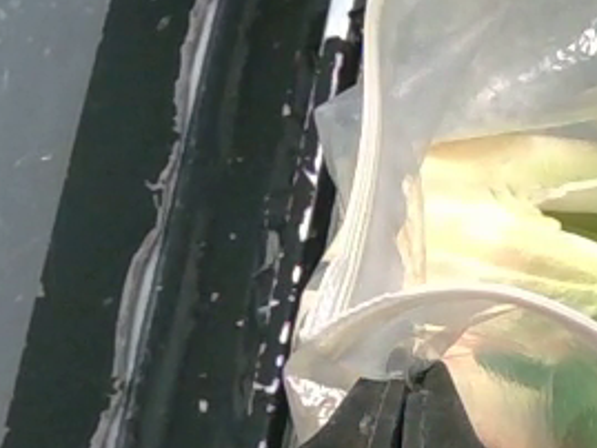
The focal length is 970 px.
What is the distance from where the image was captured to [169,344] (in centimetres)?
37.5

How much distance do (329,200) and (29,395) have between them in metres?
0.143

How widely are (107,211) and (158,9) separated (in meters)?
0.091

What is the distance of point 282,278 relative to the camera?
364 millimetres

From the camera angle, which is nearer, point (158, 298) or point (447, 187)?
point (447, 187)

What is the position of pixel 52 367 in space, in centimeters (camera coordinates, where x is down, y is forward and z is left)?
(5.7, 39.5, 9.5)

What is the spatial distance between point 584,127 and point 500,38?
2.6cm

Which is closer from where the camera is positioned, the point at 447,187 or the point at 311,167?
the point at 447,187

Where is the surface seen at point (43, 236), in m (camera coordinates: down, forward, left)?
(0.005, 0.420, 0.104)

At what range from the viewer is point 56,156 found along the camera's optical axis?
1.412 feet

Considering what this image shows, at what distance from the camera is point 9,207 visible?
0.433m

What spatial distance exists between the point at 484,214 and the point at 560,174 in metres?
0.019

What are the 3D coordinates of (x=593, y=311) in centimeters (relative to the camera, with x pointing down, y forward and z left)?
(1.8, 19.1, -6.1)

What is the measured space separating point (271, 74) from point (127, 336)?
118 millimetres

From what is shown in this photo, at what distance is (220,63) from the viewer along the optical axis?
0.408m

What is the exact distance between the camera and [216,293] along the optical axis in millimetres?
374

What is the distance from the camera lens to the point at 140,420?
370mm

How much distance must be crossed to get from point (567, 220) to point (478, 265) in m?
0.022

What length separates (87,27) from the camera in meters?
0.446

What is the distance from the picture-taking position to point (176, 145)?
1.315 ft
